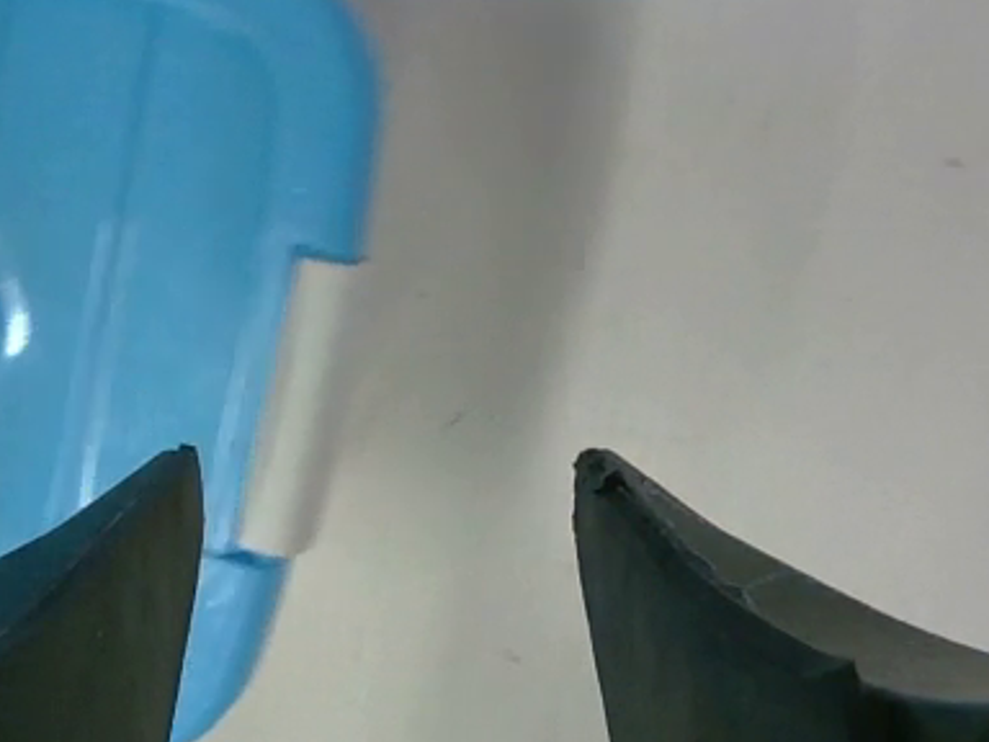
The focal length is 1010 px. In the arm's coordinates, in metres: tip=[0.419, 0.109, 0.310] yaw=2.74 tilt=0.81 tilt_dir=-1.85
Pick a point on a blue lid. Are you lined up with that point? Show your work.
Blue lid: pixel (86, 109)
Going straight down, the gripper lands at: (478, 333)
Gap right in the image ≈ -0.096 m
Gap up in the image ≈ 0.072 m
Image right, in the arm's axes = (cos(yaw), sin(yaw)) = (cos(2.74), sin(2.74)) = (-0.920, 0.391)
Image up, in the arm's axes = (-sin(yaw), cos(yaw)) = (-0.391, -0.920)
Move = gap right * image right + gap up * image up = -0.096 * (-0.920, 0.391) + 0.072 * (-0.391, -0.920) = (0.060, -0.104) m
Target = tip + move = (0.419, 0.109) + (0.060, -0.104) = (0.479, 0.005) m
Length of the move = sqrt(0.060^2 + (-0.104)^2) = 0.120 m
Lined up (within 0.02 m)? 0.120 >= 0.02, so no
